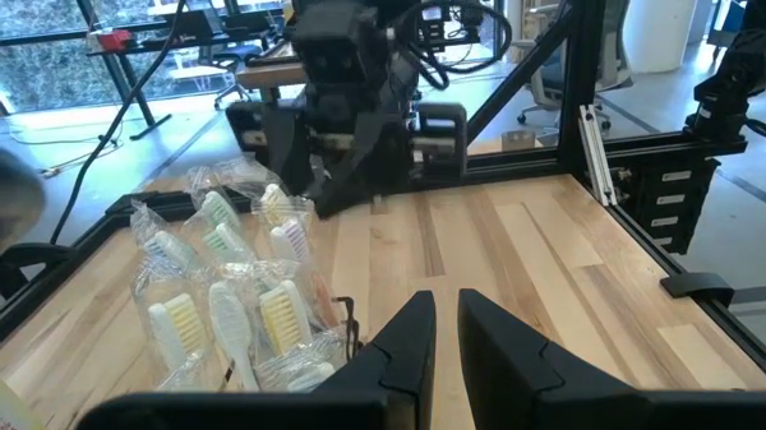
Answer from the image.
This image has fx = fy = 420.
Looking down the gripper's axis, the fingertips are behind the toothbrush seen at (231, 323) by 49 millimetres.
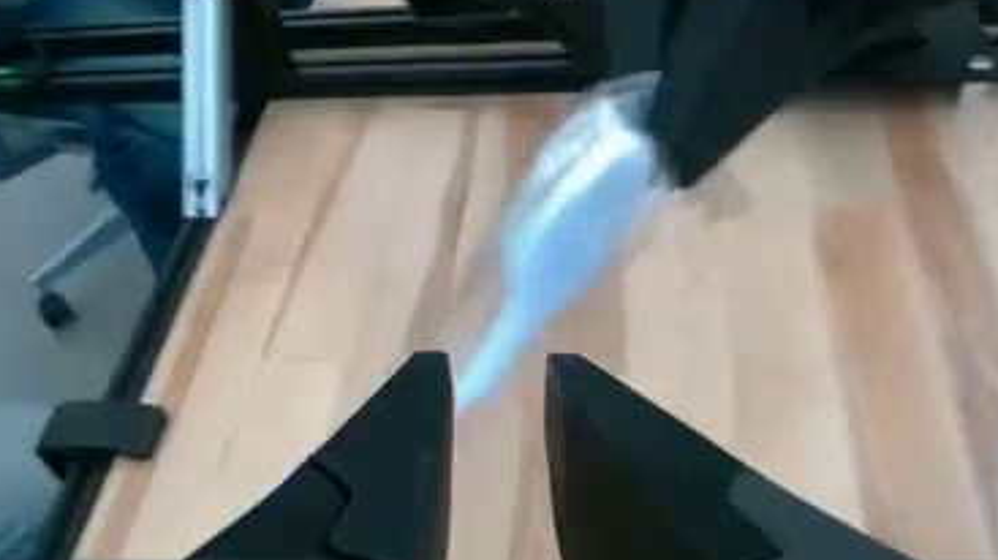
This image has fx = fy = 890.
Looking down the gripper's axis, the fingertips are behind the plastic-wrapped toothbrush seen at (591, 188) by 24 millimetres.
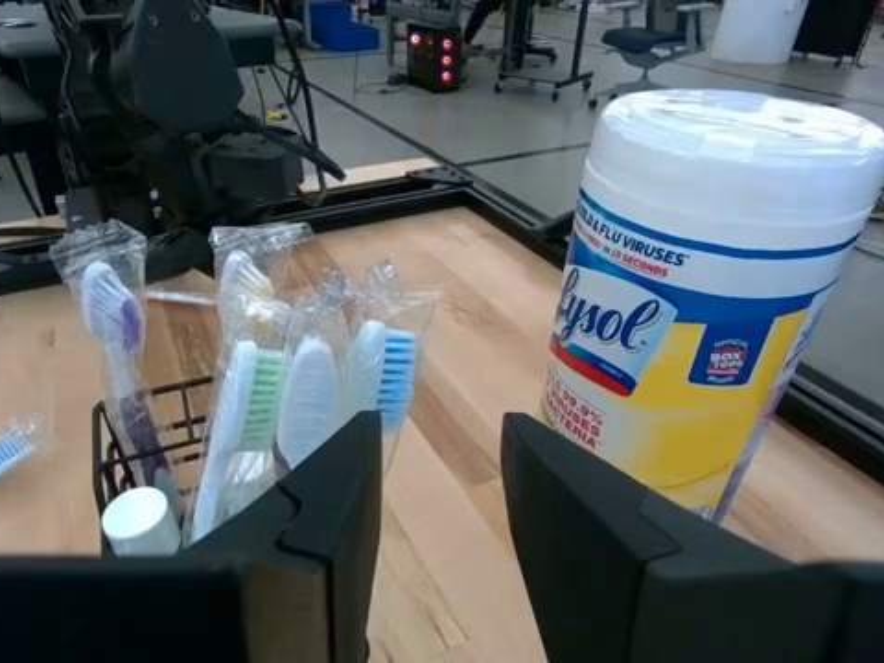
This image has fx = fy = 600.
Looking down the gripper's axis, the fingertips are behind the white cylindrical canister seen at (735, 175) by 111 millimetres.
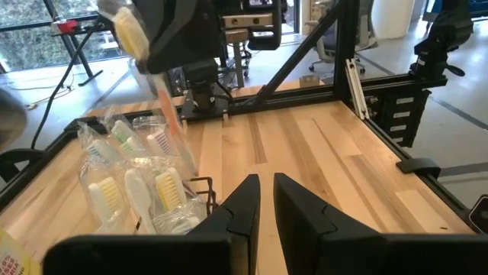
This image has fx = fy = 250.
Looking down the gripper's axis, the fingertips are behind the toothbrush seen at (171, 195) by 49 millimetres.
